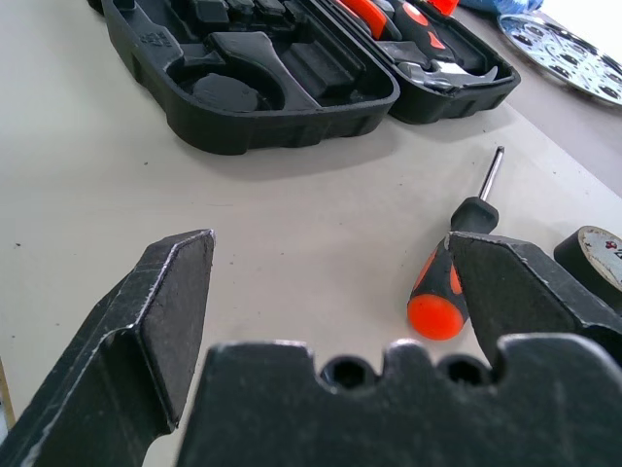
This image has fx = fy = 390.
(1) Pick the nearer of point column 293, row 99 and point column 160, row 367.
Solution: point column 160, row 367
(2) How far into the scene is point column 138, row 63, counting from the camera (inches)? Just the number.
Solution: 7.6
(3) How far are point column 432, row 222 and point column 293, row 99 from each other (inches)? Just the number.
Solution: 3.8
(4) how far between point column 293, row 287 and point column 138, row 63
(Unit: inches) Just the number.
Solution: 5.5
(5) What's the camera depth reading for point column 432, row 222 (inches)? Just the number.
Solution: 8.0
(6) How far is point column 293, row 287 from where the picture was taken (inches)? Just the number.
Solution: 5.9
